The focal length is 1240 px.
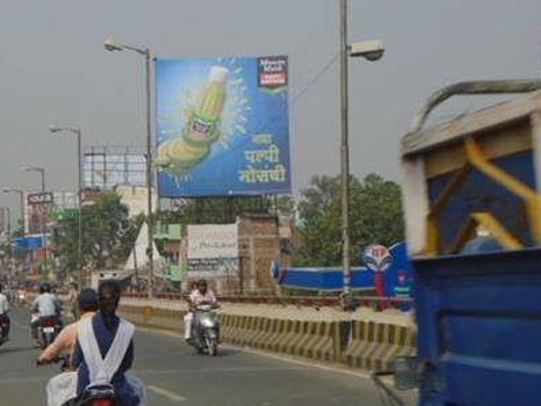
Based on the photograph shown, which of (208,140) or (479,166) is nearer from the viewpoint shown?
(479,166)

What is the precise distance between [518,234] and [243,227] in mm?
64652

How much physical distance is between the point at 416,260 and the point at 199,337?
20.4 metres

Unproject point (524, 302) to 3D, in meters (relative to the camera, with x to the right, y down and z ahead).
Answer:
(0.71, 0.28, 3.52)

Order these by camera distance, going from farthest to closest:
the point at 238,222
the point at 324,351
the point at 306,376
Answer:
the point at 238,222
the point at 324,351
the point at 306,376

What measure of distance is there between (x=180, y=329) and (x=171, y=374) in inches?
699

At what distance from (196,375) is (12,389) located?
293 cm

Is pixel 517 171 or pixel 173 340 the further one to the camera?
pixel 173 340

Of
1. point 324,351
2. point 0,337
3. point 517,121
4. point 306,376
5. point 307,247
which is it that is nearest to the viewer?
point 517,121

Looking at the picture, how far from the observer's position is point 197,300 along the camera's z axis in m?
24.8

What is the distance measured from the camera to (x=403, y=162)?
443 cm

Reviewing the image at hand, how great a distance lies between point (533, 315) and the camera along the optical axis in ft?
11.4

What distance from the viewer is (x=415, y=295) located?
171 inches

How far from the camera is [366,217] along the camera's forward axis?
80.1 meters

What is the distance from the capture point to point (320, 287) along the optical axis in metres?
44.3

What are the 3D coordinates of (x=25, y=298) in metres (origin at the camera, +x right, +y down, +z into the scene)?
(-14.34, 5.56, 72.41)

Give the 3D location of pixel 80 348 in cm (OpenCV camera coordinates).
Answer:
(-139, 107, 910)

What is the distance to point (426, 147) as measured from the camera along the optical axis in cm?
427

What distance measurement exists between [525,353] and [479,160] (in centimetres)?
66

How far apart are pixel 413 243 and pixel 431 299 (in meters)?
0.25

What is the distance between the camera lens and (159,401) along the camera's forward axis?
50.1 ft

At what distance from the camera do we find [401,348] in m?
18.4

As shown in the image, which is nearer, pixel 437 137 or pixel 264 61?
pixel 437 137
